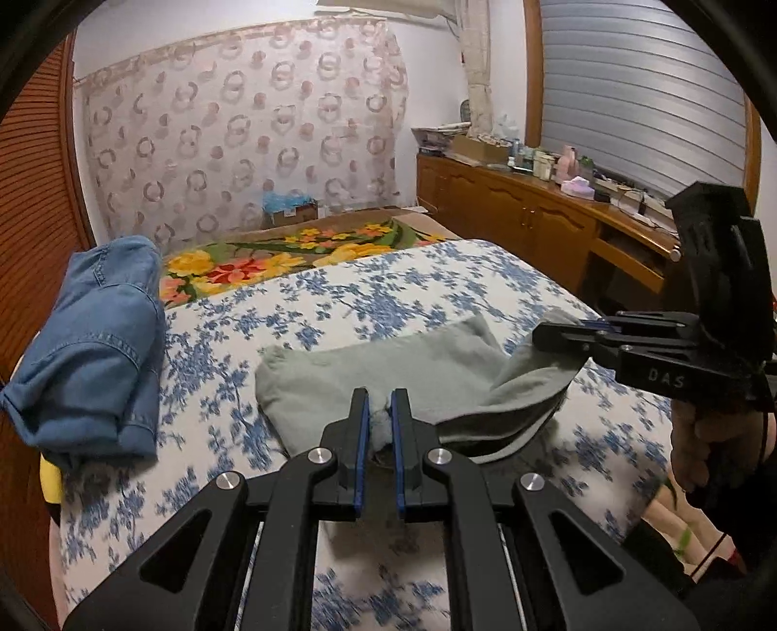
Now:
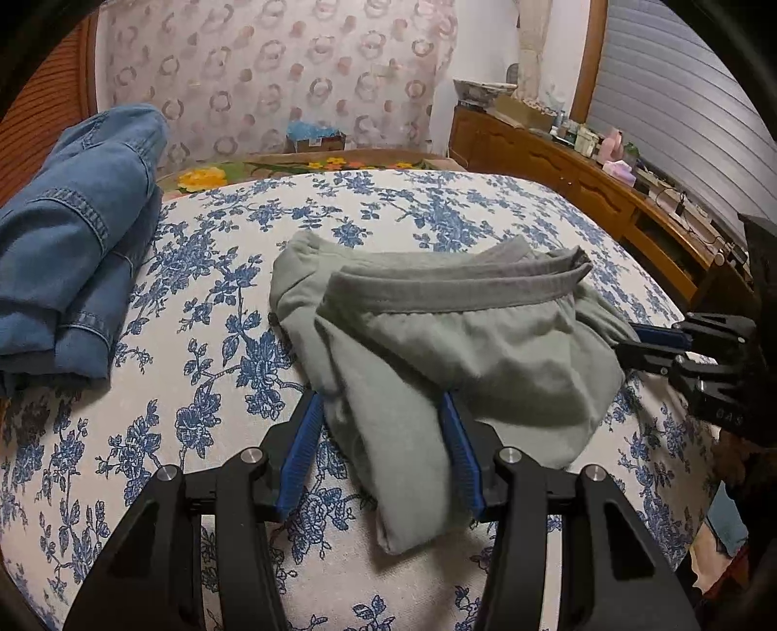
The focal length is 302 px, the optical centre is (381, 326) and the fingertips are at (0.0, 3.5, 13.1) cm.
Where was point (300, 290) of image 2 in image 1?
[273, 391]
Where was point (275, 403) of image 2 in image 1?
[266, 461]
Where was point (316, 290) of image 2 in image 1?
[283, 389]
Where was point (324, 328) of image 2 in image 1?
[291, 415]
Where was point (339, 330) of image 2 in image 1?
[300, 415]
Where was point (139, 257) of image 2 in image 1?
[159, 366]
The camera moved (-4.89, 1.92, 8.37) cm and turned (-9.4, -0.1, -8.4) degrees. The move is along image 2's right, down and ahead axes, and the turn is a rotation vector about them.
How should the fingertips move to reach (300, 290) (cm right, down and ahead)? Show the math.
Match in image 1: (273, 391)
Lens distortion: too large to triangulate
Depth by eye ~ 14.5 cm
Right of the camera = (x - centre x) * depth / focal length = (300 - 381) * 14.5 / 302 = -3.9 cm
Down from the camera = (y - centre y) * depth / focal length = (290 - 326) * 14.5 / 302 = -1.7 cm
Offset = (right, down, depth) - fingertips = (-3.9, -1.7, 14.5) - (0.0, 3.5, 13.1) = (-3.9, -5.2, 1.4) cm
Between the fingers? no
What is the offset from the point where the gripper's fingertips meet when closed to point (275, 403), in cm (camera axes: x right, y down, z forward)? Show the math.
Match in image 1: (266, 461)
Lens distortion: too large to triangulate
Depth by eye ~ 12.7 cm
Right of the camera ~ -4.8 cm
Down from the camera ~ 3.4 cm
Offset = (right, down, depth) - fingertips = (-4.8, 3.4, 12.7) - (0.0, 3.5, 13.1) = (-4.8, -0.1, -0.4) cm
Between the fingers? maybe
